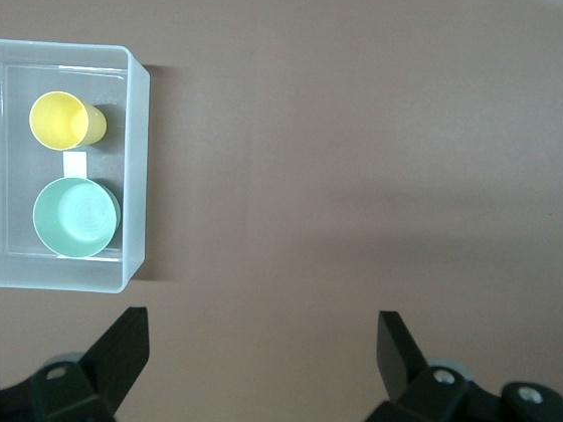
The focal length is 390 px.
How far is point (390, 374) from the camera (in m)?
0.13
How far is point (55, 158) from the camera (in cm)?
59.6
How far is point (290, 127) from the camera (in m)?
0.60
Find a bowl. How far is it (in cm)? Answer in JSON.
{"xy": [74, 216], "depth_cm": 60.1}
